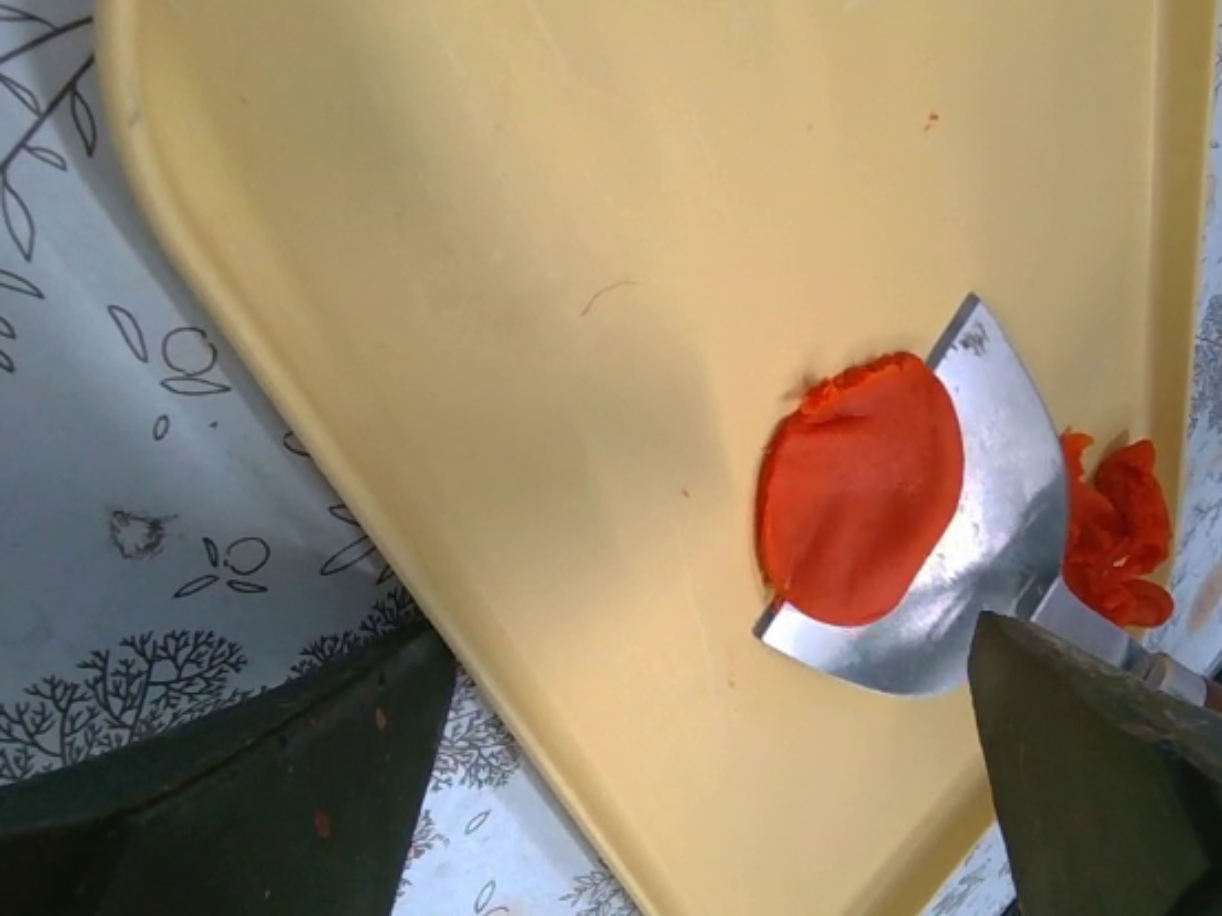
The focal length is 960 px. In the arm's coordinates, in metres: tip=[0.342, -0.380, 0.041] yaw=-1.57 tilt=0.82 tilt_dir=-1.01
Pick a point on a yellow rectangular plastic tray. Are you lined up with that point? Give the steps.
Yellow rectangular plastic tray: at (550, 209)
Going straight down, the gripper lands at: (597, 573)
Gap right in the image ≈ -0.005 m
Gap up in the image ≈ 0.062 m
Image right, in the arm's axes = (cos(yaw), sin(yaw)) = (cos(-1.57), sin(-1.57)) = (0.001, -1.000)
Image up, in the arm's axes = (-sin(yaw), cos(yaw)) = (1.000, 0.001)
Move = gap right × image right + gap up × image up = -0.005 × (0.001, -1.000) + 0.062 × (1.000, 0.001) = (0.062, 0.005) m
Goal = tip + move = (0.342, -0.380) + (0.062, 0.005) = (0.404, -0.375) m
Distance to move = √(0.062² + 0.005²) = 0.062 m
Lined up (within 0.02 m)? 0.062 ≥ 0.02, so no
